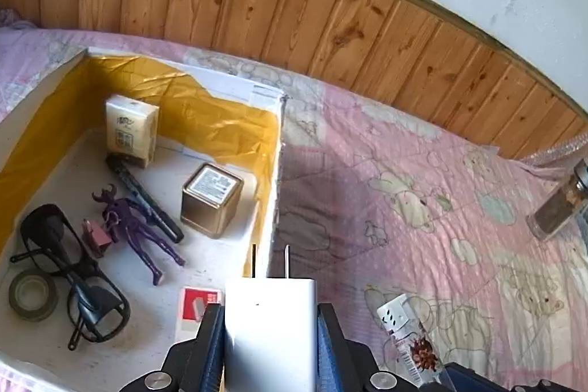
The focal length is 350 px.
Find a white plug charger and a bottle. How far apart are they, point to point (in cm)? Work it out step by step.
White plug charger: pixel (270, 336), depth ≈ 10.8 cm
Bottle: pixel (568, 199), depth ≈ 48.1 cm
Difference in the image plane ≈ 57.2 cm
Depth difference = 48.1 - 10.8 = 37.3 cm
Straight-line distance = √(difference in the image plane² + depth difference²) = √(57.2² + 37.3²) = 68.3 cm
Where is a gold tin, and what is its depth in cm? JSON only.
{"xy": [212, 199], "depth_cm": 31.8}
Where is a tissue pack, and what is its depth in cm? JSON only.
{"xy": [131, 130], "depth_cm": 33.9}
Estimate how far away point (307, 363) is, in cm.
10.4
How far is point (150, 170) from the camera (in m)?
0.382
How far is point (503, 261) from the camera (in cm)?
46.7
